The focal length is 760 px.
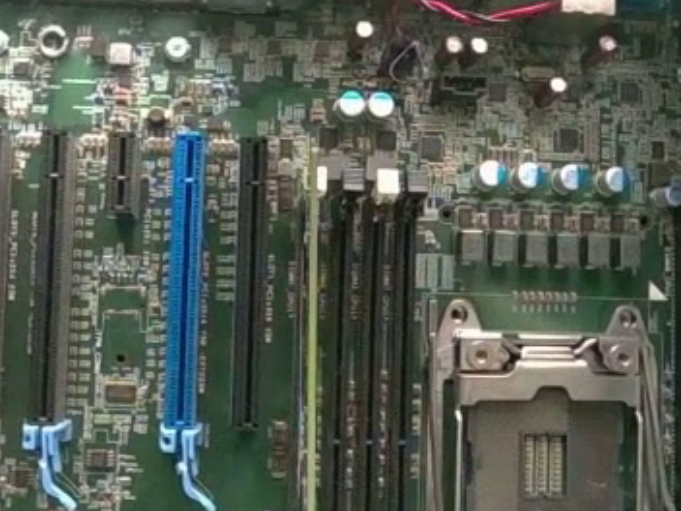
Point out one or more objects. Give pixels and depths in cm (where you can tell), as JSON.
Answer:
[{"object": "mobo", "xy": [120, 306], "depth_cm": 23.6}, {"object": "CPU socket", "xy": [544, 450], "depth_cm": 25.0}, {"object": "ram", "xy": [312, 364]}]

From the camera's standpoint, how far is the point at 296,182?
24.6cm

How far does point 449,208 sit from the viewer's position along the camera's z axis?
0.252 metres

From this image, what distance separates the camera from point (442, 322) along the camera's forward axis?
24.9cm

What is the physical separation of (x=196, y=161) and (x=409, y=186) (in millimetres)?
65

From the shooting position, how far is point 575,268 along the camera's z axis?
25.7 centimetres

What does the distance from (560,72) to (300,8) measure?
0.089m

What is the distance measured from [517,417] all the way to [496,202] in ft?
0.228

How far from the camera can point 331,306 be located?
0.796 ft

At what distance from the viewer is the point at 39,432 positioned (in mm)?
217

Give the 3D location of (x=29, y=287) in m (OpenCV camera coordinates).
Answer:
(-0.098, 0.010, 0.232)

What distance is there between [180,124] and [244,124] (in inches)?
0.81

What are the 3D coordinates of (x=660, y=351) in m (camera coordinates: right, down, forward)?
(0.105, 0.032, 0.260)

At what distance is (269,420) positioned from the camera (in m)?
0.240

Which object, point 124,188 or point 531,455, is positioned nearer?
point 124,188

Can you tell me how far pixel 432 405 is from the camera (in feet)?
0.804

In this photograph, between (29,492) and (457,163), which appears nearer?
(29,492)

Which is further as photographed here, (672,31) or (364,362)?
(672,31)
